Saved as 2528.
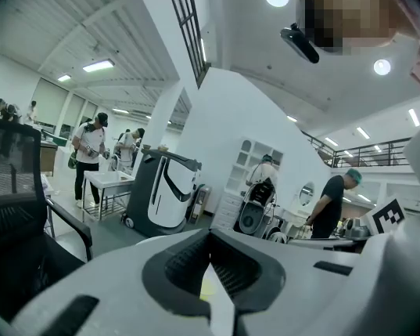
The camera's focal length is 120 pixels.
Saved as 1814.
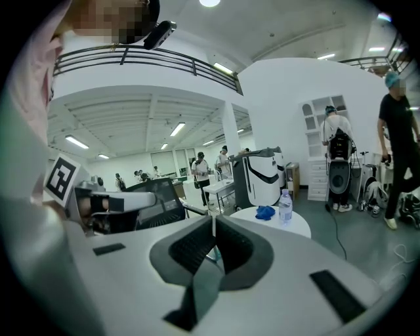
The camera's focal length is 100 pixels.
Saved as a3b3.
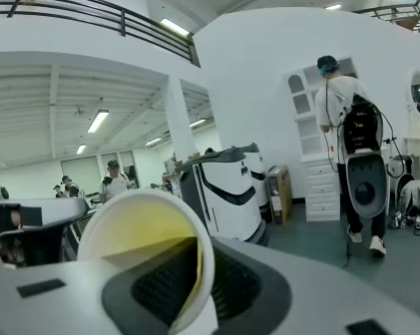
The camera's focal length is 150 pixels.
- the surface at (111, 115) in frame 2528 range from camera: 4.06m
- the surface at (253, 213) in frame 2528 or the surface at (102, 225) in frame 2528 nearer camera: the surface at (102, 225) in frame 2528
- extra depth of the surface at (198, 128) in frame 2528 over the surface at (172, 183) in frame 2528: 1.38m
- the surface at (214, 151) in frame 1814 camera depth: 6.34m
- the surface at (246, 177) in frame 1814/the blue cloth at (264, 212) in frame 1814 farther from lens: the surface at (246, 177) in frame 1814
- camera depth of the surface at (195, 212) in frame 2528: 1.88m
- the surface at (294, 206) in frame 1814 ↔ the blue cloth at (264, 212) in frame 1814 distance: 1.42m
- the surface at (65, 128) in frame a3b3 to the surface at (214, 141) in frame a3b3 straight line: 4.53m
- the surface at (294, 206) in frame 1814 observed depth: 1.36m
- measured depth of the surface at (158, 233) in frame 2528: 1.17m
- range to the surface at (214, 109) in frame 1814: 2.81m
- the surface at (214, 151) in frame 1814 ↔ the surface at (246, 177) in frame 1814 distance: 5.04m
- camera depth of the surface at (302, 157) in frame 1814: 1.72m
